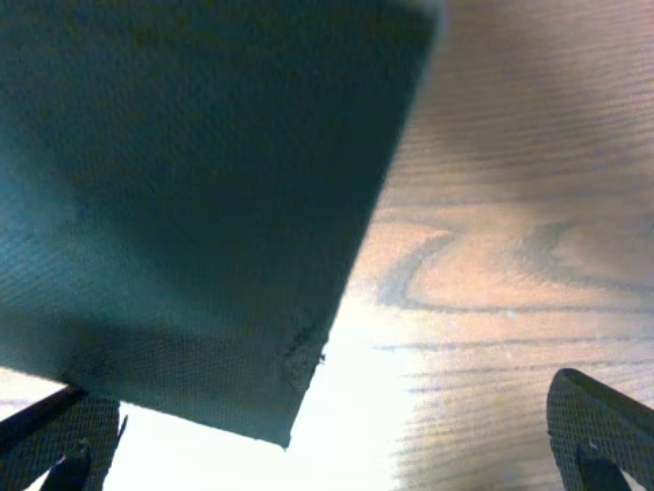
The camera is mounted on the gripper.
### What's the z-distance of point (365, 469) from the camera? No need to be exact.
0.28 metres

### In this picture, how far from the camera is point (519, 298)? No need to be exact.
0.28 metres

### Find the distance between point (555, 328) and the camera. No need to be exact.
0.28 metres

